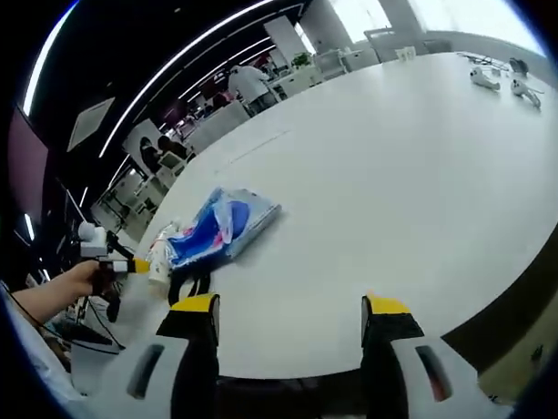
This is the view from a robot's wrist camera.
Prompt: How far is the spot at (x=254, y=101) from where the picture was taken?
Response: It's roughly 255.6 cm from the lens.

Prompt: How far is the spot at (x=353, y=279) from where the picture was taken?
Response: It's roughly 16.6 cm from the lens.

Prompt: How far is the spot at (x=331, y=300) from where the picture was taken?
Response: It's roughly 16.4 cm from the lens.

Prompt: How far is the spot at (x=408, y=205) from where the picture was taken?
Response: It's roughly 18.3 cm from the lens.

